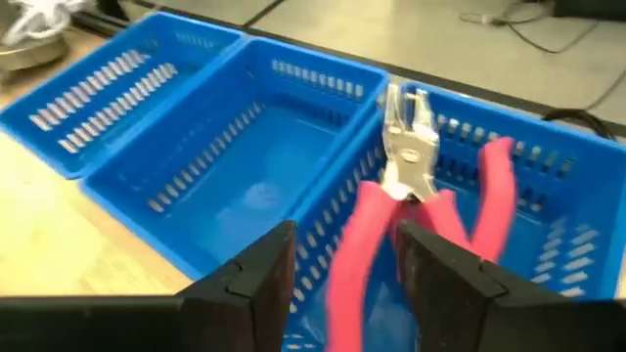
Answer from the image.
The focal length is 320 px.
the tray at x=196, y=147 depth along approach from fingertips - 11.5 cm
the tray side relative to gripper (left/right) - left
